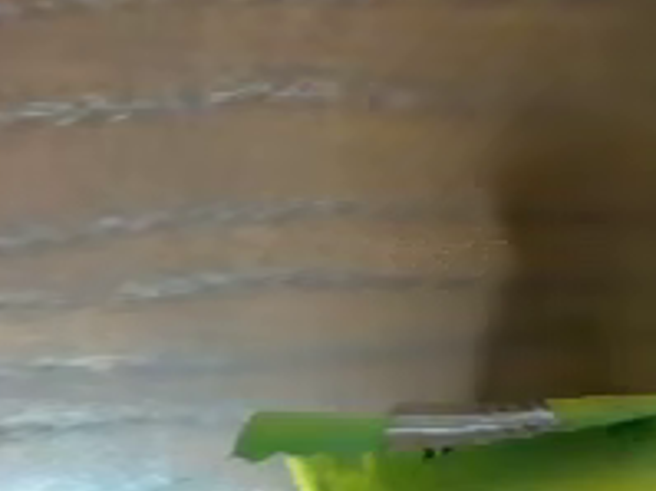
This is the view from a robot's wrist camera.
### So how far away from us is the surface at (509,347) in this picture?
4.3 inches

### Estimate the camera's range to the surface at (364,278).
4.3 inches

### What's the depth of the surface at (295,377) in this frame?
4.4 inches

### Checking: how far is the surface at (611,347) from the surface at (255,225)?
1.5 inches

